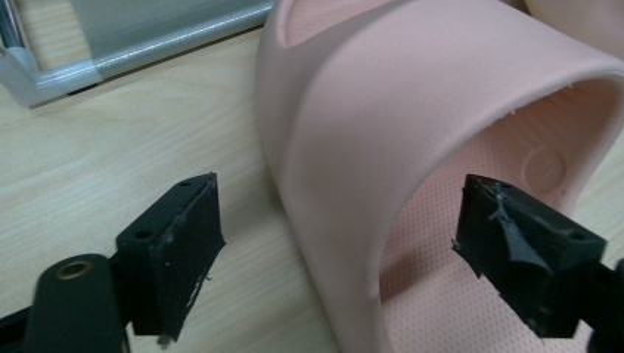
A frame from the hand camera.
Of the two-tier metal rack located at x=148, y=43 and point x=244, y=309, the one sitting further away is the two-tier metal rack located at x=148, y=43.
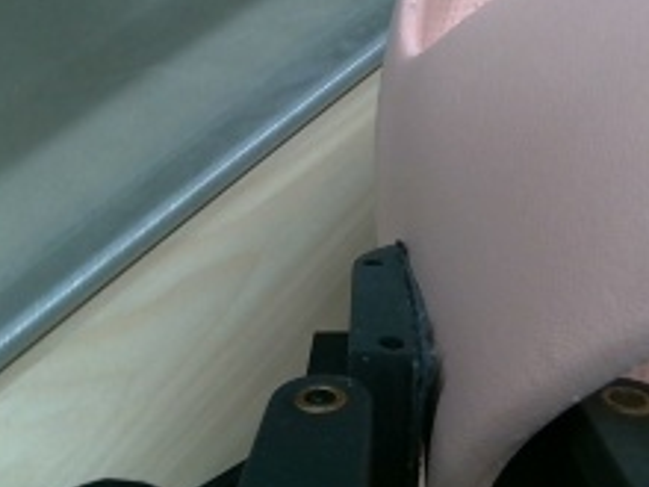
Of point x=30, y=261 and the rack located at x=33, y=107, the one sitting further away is the rack located at x=33, y=107.
